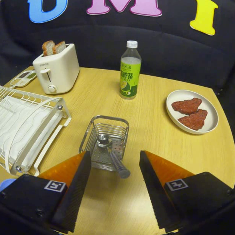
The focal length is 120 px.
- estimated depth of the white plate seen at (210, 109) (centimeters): 34.1
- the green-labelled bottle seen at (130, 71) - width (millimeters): 56
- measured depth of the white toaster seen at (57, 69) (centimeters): 35.4
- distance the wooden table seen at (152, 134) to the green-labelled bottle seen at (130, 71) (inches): 7.9
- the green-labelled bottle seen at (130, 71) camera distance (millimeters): 330
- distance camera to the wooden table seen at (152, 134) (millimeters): 297
